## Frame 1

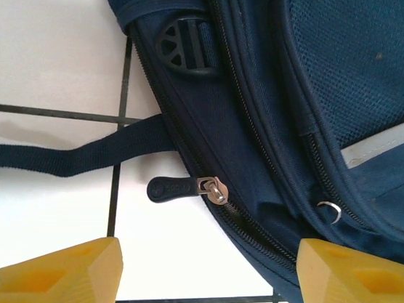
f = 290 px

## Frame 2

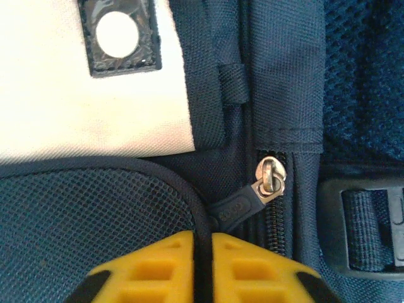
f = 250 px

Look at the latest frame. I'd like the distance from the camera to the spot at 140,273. 70 millimeters or so.
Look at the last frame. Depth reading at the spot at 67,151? I'd estimate 91 millimeters.
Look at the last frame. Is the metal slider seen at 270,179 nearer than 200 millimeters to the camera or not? yes
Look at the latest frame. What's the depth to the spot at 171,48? It's roughly 84 millimeters from the lens.
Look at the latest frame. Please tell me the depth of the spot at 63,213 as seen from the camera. The camera is 92 millimeters from the spot at 63,213.
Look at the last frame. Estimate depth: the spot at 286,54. About 83 millimeters.
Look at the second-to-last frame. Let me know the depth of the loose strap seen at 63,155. I'd say 149 millimeters.
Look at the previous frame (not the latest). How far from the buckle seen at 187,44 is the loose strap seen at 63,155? The distance is about 84 millimeters.
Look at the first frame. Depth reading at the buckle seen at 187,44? Its depth is about 133 millimeters.
